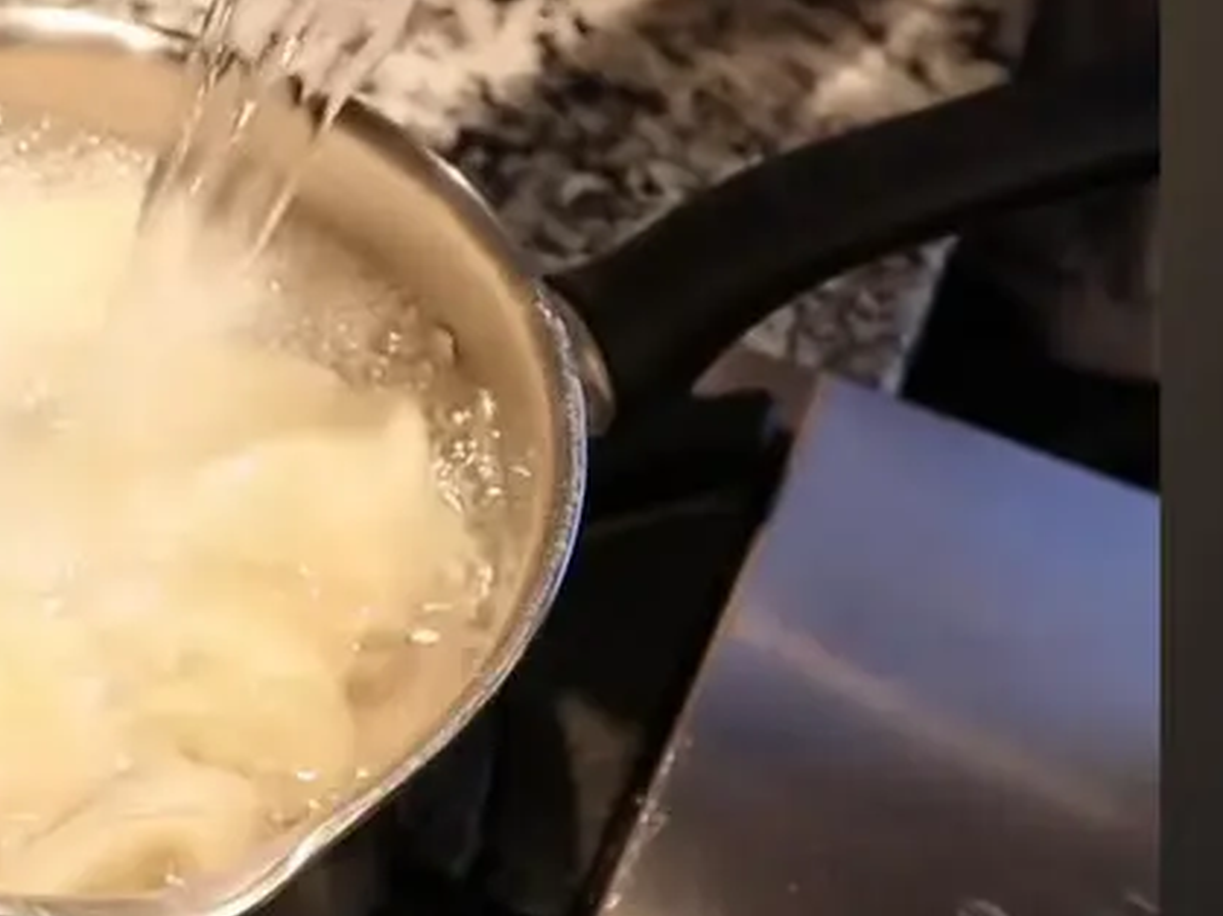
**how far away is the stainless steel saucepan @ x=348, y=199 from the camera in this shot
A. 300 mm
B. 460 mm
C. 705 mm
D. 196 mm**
C

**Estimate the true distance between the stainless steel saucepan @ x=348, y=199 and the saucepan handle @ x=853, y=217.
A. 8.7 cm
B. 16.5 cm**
A

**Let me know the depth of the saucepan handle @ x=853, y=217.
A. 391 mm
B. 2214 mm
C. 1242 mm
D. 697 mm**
D

